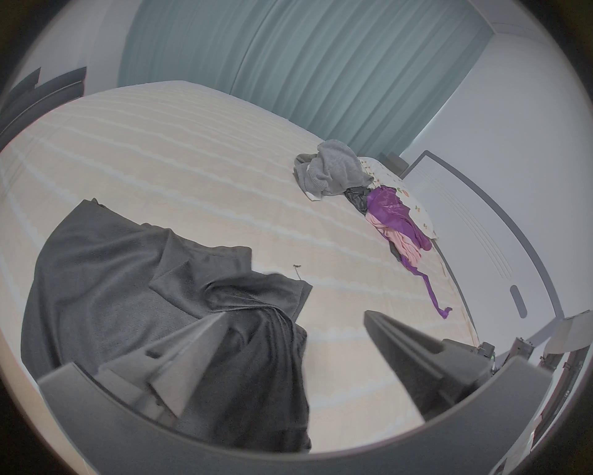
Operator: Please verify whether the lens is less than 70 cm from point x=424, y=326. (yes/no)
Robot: yes
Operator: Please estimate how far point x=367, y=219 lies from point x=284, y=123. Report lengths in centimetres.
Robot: approx. 76.3 cm
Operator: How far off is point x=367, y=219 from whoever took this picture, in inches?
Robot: approx. 18.2 in
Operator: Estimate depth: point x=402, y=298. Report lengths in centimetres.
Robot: approx. 30.4 cm
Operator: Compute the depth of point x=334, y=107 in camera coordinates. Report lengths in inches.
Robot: approx. 44.3 in
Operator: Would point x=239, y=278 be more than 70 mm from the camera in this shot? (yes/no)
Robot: yes
